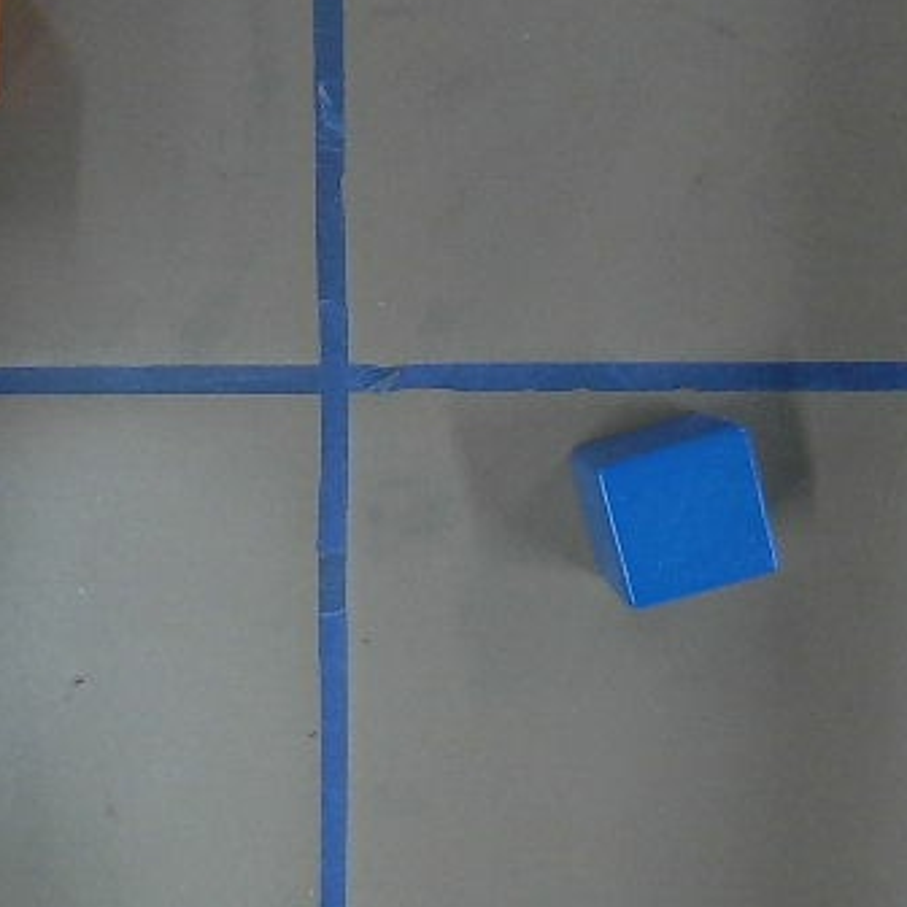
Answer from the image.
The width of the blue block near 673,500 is 54 mm.
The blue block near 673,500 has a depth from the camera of 395 mm.
